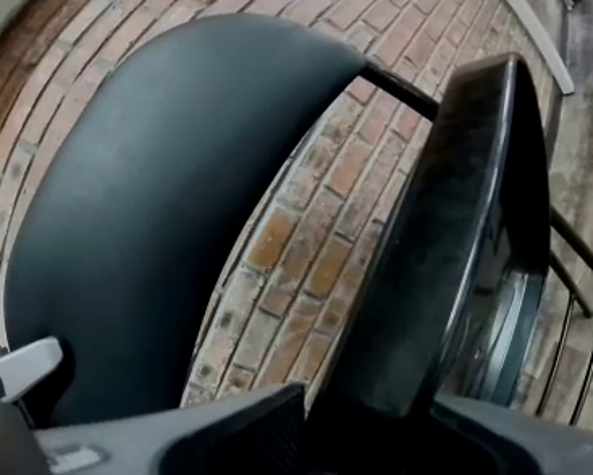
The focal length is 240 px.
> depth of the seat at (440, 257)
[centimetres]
approx. 8.5 centimetres
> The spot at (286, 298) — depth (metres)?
approx. 0.433 metres
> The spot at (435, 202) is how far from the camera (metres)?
approx. 0.093 metres
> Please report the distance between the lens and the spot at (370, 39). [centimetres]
approx. 43.6 centimetres
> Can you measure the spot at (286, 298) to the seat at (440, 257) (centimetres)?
approx. 36.9 centimetres
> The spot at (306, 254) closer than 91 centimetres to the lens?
yes
